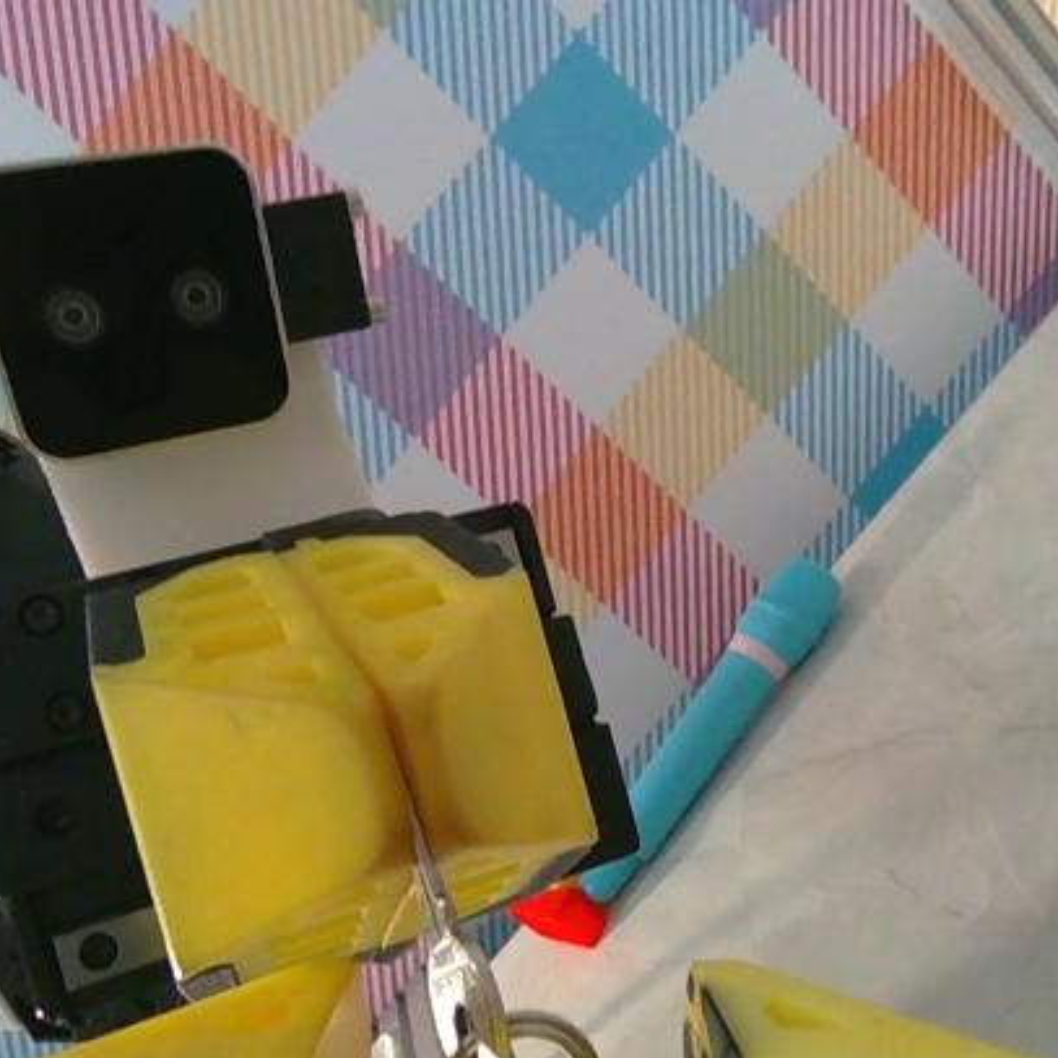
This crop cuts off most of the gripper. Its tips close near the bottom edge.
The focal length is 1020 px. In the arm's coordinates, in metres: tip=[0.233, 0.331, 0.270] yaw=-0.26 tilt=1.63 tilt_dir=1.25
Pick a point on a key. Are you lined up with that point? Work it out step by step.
Key: pixel (456, 968)
Going straight down, the gripper lands at: (524, 1012)
Gap right in the picture ≈ -0.005 m
Gap up in the picture ≈ 0.006 m
Picture right, in the arm's axes = (cos(yaw), sin(yaw)) = (cos(-0.26), sin(-0.26)) = (0.966, -0.257)
Picture up, in the arm's axes = (-sin(yaw), cos(yaw)) = (0.257, 0.966)
Move = gap right × picture right + gap up × picture up = -0.005 × (0.966, -0.257) + 0.006 × (0.257, 0.966) = (-0.003, 0.007) m
New position = tip + move = (0.233, 0.331) + (-0.003, 0.007) = (0.230, 0.338) m
Length of the move = √((-0.003)² + 0.007²) = 0.008 m
Lined up (within 0.02 m)? 0.008 < 0.02, so yes
